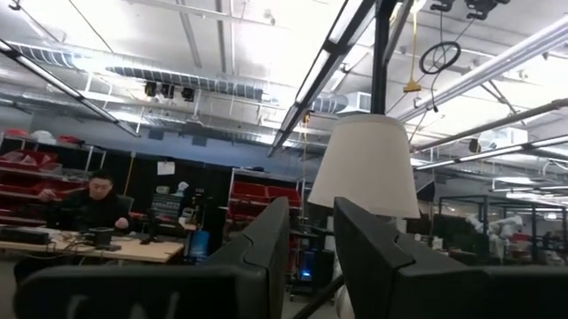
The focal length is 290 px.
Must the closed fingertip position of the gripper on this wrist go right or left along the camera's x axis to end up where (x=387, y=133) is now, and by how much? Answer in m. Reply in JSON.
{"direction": "right", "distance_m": 0.213}

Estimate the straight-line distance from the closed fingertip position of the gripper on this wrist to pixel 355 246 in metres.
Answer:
0.030

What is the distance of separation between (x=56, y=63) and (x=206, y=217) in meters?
3.005

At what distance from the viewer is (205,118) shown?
504.6 centimetres

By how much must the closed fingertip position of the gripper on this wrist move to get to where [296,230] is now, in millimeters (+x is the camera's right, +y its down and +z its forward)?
(167, 1128, 4700)

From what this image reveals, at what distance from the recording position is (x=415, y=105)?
143.16 inches

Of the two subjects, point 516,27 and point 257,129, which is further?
point 257,129

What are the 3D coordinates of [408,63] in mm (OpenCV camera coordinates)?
(1390, -1126, 3245)

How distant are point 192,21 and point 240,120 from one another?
216.8 centimetres

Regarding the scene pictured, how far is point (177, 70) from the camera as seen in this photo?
381.7 cm

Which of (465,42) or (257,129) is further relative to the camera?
(257,129)

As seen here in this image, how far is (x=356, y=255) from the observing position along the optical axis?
0.081 m

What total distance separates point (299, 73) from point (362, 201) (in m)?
3.289

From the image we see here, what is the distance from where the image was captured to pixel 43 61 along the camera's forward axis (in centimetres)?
370.4

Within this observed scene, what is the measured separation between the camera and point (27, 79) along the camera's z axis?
432.0 cm

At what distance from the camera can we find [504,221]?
190.29 inches

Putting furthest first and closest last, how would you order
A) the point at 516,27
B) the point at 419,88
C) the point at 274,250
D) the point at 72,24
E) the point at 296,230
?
the point at 296,230 → the point at 72,24 → the point at 516,27 → the point at 419,88 → the point at 274,250

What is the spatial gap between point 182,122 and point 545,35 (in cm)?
485.6

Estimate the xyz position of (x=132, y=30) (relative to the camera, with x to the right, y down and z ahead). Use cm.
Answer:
(-179.2, -154.0, 332.2)

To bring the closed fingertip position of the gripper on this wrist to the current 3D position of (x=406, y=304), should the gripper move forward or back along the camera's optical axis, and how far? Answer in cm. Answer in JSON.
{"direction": "back", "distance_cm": 5.4}

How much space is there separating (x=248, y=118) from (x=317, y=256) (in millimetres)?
2580

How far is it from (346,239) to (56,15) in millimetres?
4386

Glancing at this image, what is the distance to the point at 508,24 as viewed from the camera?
2.630 meters

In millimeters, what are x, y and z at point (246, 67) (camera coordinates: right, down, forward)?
(-518, -1225, 3715)

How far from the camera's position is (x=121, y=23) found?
3.232 metres

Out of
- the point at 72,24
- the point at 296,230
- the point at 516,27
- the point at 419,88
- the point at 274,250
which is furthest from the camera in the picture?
the point at 296,230

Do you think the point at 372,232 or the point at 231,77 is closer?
the point at 372,232
